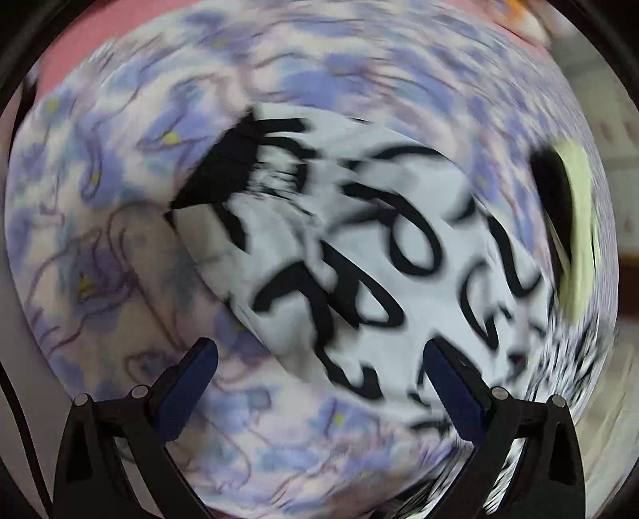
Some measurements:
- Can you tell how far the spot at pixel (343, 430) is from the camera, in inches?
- That's 6 in.
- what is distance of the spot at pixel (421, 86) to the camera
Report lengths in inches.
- About 7 in.
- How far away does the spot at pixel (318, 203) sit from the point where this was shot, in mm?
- Depth: 147 mm.
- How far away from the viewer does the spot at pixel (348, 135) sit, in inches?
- Looks like 6 in.
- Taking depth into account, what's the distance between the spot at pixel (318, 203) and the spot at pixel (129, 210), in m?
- It's about 0.13 m.
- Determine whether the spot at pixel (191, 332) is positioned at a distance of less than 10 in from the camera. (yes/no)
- Yes.
